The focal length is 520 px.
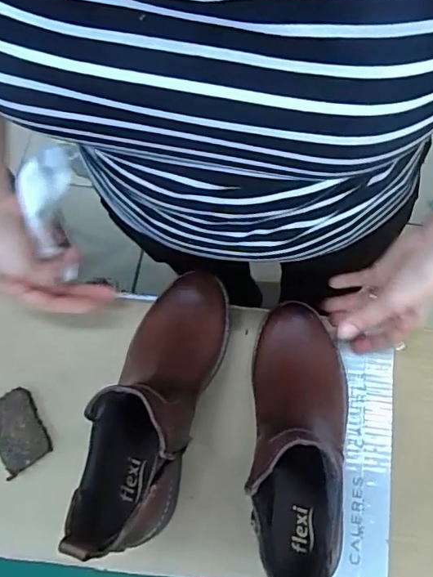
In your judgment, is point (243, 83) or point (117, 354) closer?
point (243, 83)

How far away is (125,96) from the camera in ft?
0.727

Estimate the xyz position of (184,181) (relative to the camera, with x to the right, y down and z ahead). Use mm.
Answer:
(-19, -69, 328)

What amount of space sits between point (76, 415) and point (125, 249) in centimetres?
85.1

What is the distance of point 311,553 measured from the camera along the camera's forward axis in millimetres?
437

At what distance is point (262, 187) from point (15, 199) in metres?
0.249

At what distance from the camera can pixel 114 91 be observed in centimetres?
22.1

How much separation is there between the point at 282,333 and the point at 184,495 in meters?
0.171

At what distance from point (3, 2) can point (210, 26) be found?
0.286 feet

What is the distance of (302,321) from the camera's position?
0.503 meters

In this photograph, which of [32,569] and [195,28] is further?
[32,569]

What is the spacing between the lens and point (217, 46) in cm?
20.8

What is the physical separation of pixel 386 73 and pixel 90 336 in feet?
1.453

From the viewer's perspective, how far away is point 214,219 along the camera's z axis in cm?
35.2

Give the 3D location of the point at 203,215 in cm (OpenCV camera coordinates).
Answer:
(-0.8, -5.1, 35.0)

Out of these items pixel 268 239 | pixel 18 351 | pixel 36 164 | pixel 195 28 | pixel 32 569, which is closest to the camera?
pixel 195 28

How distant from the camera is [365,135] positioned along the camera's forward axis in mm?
216

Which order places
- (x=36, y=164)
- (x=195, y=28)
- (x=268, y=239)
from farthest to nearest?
1. (x=36, y=164)
2. (x=268, y=239)
3. (x=195, y=28)

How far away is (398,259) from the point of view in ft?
1.431

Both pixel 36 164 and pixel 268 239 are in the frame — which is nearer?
pixel 268 239

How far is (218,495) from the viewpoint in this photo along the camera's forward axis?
49.2 centimetres

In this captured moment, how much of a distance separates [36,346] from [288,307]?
0.875ft

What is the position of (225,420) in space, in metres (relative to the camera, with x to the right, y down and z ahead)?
(0.012, 0.126, 0.515)
